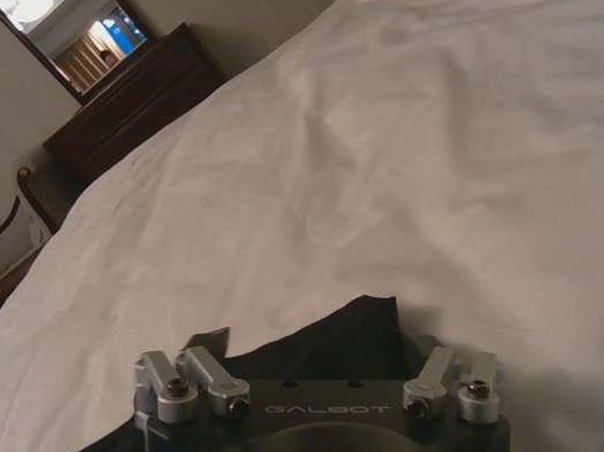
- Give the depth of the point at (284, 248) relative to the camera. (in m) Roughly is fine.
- 0.36 m.
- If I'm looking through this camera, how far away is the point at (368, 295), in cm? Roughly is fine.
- Depth: 23 cm.
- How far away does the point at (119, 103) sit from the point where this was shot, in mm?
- That's 2662 mm.
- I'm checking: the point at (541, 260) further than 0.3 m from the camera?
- nope
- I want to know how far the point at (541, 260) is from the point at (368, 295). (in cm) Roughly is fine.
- That's roughly 8 cm.
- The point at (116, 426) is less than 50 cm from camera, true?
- yep
